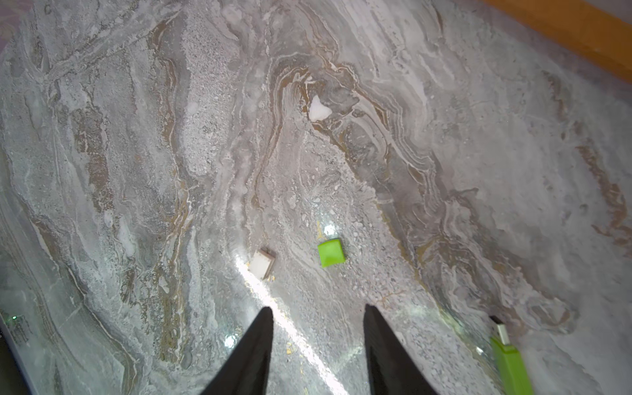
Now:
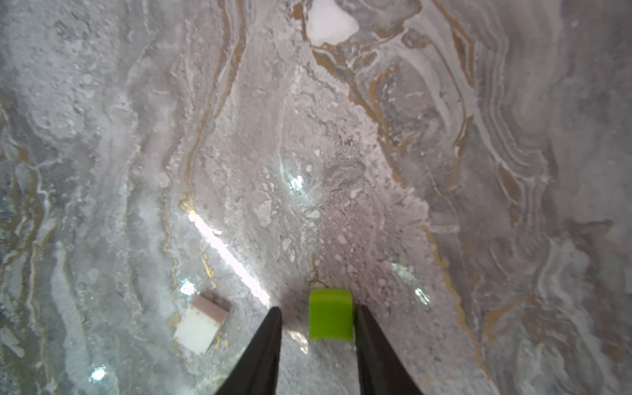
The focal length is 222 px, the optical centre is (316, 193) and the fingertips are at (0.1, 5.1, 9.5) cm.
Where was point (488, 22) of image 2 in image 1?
[391, 101]
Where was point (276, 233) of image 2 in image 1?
[298, 212]
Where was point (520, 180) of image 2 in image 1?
[421, 172]
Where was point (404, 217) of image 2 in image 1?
[363, 197]
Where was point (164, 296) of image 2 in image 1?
[242, 251]
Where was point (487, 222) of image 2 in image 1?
[407, 195]
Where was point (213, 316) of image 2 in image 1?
[267, 257]
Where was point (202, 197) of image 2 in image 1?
[262, 196]
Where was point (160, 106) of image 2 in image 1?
[244, 156]
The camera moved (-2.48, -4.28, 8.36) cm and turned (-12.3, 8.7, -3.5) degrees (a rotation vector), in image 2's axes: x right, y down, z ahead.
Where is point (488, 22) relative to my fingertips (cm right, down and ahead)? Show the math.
Match in image 1: (391, 101)
Lens distortion: small
Corrected for the turn = (391, 101) rotated by (12.3, -8.7, 3.5) degrees = (369, 49)
Parallax in x = 369 - 488 = -119 px
Pixels from centre = 369 - 316 = 53 px
Depth = (focal length · move right - pixels from centre · move ahead) / parallax = (222 · (-2.48) - 53 · 8.36) / (-119) = (-550.56 - 443.08) / (-119) = -993.64 / (-119) = 8.3 cm
Right of the camera ≈ 6.5 cm
Down from the camera ≈ -6.0 cm
Offset = (right, down, depth) - fingertips = (6.5, -6.0, 8.3) - (0.1, 5.1, 9.5) = (6.4, -11.1, -1.2) cm
Between the fingers? no
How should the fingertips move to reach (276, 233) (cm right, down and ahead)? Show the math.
Match in image 1: (298, 212)
Lens distortion: small
Corrected for the turn = (298, 212) rotated by (12.3, -8.7, 3.5) degrees = (263, 162)
Parallax in y = 162 - 233 = -71 px
Pixels from centre = 162 - 193 = -31 px
Depth = (focal length · move down - pixels from centre · move ahead) / parallax = (222 · (-4.28) - (-31) · 8.36) / (-71) = (-950.16 - (-259.16)) / (-71) = -691 / (-71) = 9.7 cm
Right of the camera ≈ -1.7 cm
Down from the camera ≈ 1.6 cm
Offset = (right, down, depth) - fingertips = (-1.7, 1.6, 9.7) - (0.1, 5.1, 9.5) = (-1.8, -3.5, 0.2) cm
Between the fingers? no
